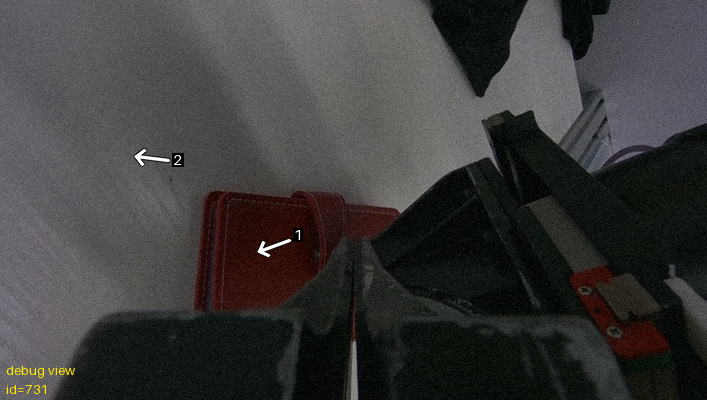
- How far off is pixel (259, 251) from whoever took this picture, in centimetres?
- 16cm
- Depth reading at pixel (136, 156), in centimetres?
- 14cm
